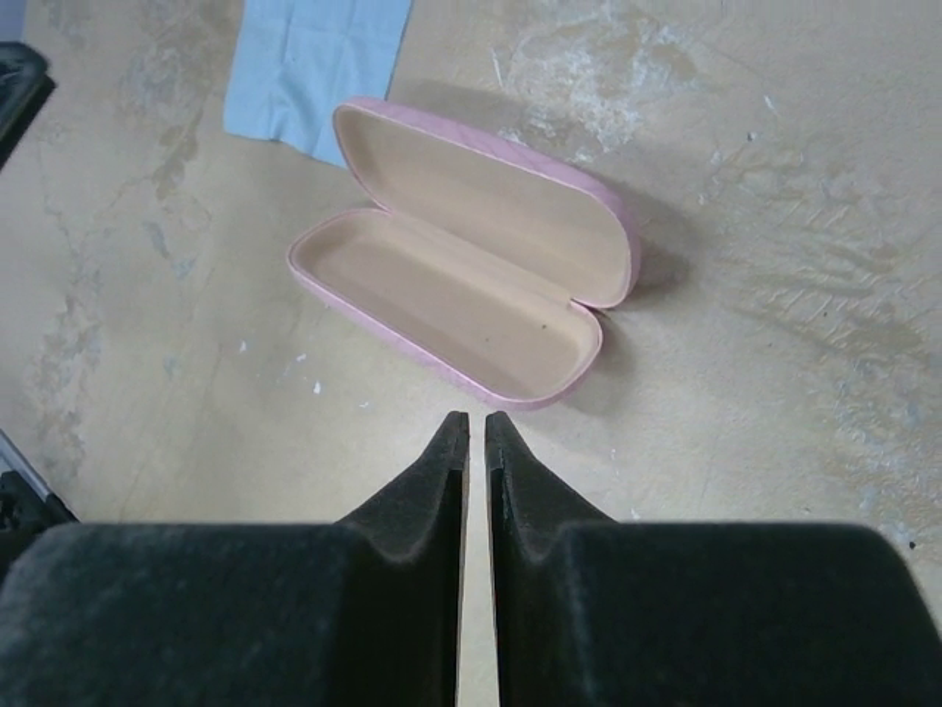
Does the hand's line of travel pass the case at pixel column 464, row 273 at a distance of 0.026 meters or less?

no

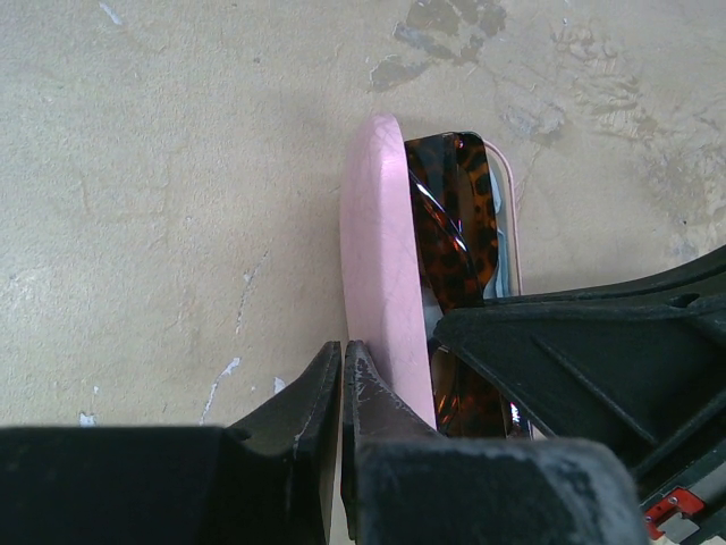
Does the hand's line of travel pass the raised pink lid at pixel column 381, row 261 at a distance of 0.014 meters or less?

no

